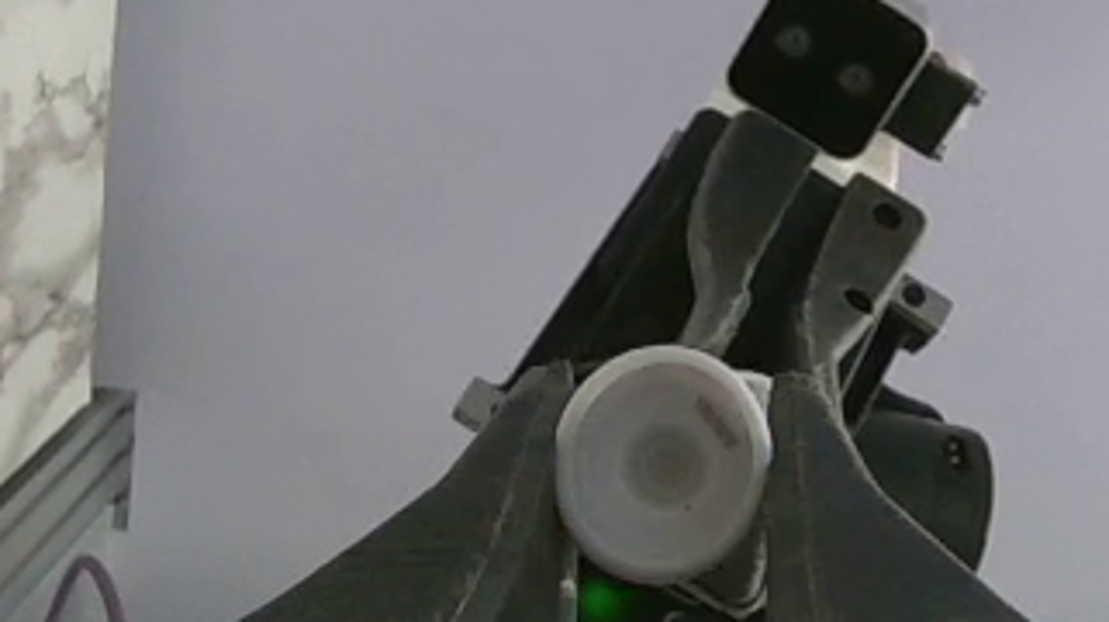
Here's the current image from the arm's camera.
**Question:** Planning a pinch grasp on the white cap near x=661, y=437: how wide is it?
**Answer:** 0.7 inches

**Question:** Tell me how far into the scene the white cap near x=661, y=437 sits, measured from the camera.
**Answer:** 4.6 inches

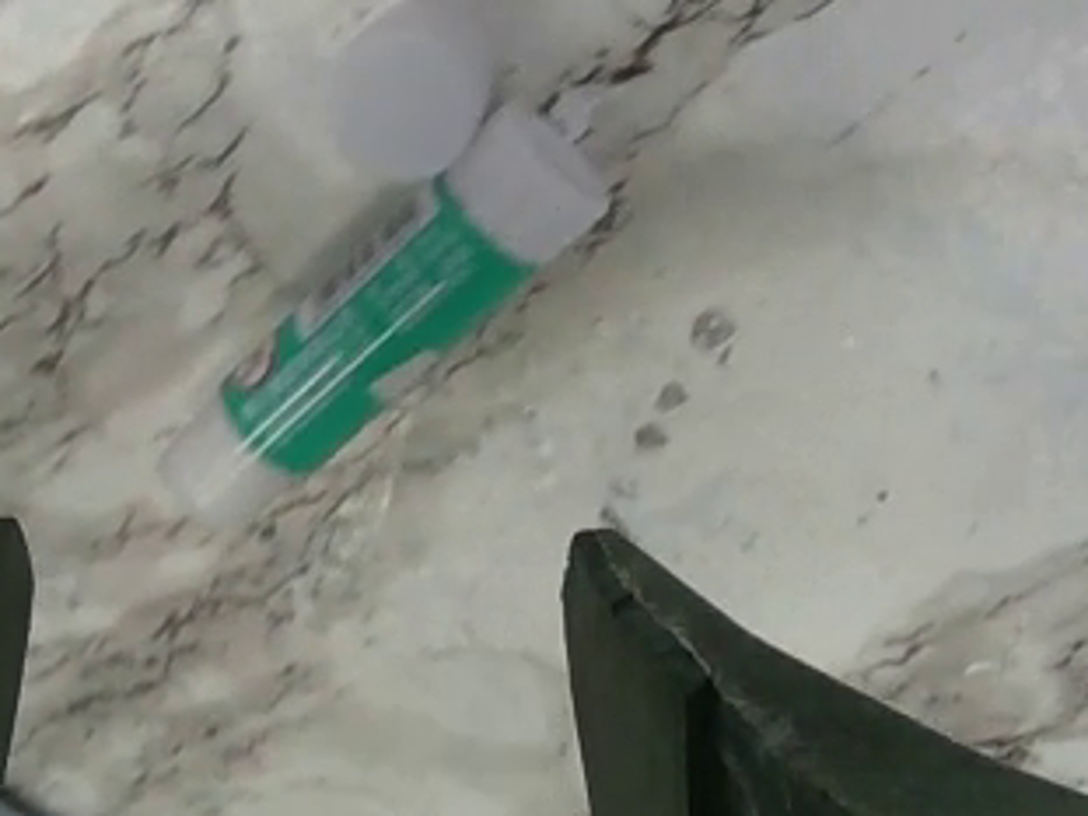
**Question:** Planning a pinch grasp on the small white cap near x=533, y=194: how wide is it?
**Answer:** 0.7 inches

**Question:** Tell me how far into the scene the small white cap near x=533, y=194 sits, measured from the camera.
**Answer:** 6.9 inches

